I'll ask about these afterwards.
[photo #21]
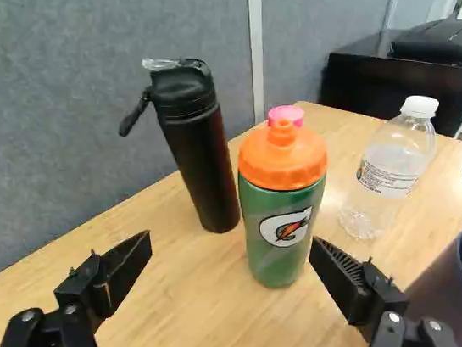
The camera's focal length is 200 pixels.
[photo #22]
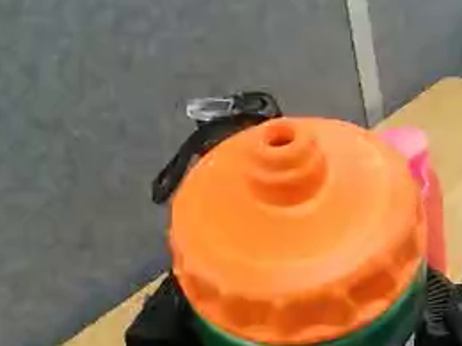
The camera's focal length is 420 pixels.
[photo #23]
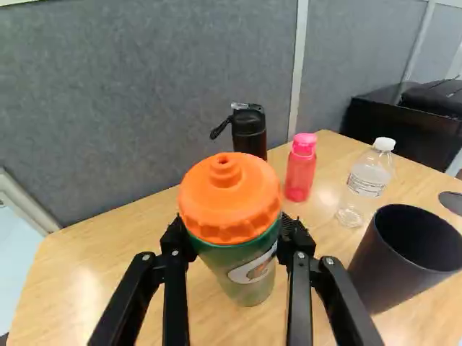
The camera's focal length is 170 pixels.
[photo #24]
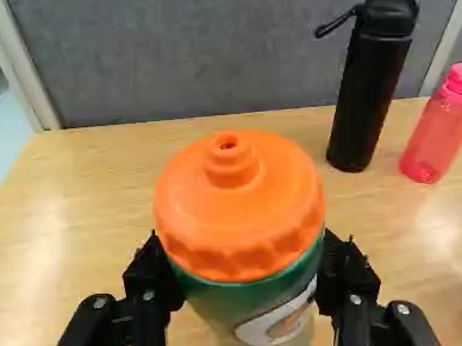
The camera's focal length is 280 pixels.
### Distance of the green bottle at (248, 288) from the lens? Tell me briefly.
That's 0.095 m.

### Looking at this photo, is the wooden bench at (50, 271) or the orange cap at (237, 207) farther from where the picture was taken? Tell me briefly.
My answer is the wooden bench.

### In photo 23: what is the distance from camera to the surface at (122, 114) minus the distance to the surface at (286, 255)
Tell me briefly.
by 0.289 m

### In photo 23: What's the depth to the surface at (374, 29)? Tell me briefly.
The camera is 0.687 m from the surface at (374, 29).

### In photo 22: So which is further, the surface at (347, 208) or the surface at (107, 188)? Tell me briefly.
The surface at (107, 188) lies farther out.

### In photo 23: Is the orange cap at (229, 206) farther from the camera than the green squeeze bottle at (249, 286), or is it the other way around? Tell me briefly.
That's the green squeeze bottle.

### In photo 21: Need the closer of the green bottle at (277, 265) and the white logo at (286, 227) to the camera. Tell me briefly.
The white logo is the nearer one.

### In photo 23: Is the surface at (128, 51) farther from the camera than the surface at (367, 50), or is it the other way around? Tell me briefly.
the surface at (367, 50)

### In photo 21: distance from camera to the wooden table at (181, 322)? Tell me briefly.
Close to 0.244 m.

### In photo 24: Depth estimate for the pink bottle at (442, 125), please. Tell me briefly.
Depth: 0.374 m.

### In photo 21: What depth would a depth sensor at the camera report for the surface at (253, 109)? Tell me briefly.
0.642 m from the camera.

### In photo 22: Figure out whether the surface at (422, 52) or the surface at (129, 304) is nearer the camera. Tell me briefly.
The surface at (129, 304) is the nearer one.

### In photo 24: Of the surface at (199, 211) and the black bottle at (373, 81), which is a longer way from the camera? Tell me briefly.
The farther one is the black bottle at (373, 81).

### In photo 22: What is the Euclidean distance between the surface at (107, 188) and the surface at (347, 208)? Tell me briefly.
They're about 0.475 m apart.

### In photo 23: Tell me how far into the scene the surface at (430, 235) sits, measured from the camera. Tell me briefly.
0.208 m or so.

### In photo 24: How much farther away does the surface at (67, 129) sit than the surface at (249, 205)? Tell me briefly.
My estimate is 0.482 m.

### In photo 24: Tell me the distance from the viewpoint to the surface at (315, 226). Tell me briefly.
Depth: 0.095 m.

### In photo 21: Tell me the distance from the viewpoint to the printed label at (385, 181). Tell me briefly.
0.236 m from the camera.

